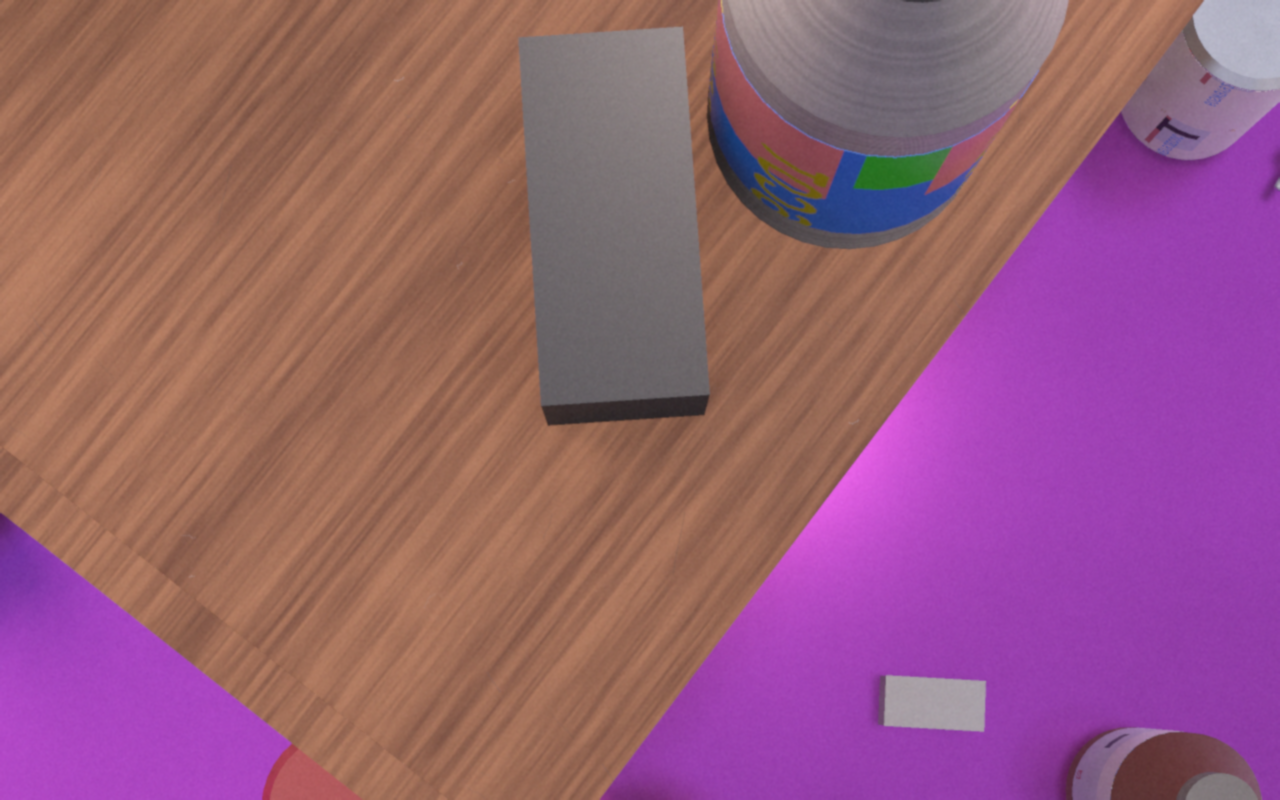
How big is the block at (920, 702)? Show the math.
Physical span ≈ 4.8 cm
Edge pixels: (879, 700), (984, 706)
Span in the image = sqrt((984 - 879)^2 + (706 - 700)^2) = 105 px
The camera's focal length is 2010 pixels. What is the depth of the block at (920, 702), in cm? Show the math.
Distance = focal length * physical span / span in the image = 2010 * 4.8 / 105 = 91.9 cm
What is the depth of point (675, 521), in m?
0.416
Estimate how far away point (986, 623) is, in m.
0.938
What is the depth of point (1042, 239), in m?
0.964
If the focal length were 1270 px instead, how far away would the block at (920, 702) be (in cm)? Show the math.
Distance = focal length * physical span / span in the image = 1270 * 4.8 / 105 = 58.1 cm
